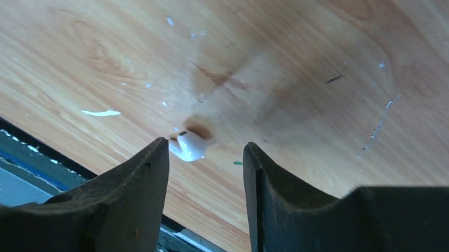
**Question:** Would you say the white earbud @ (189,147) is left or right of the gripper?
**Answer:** left

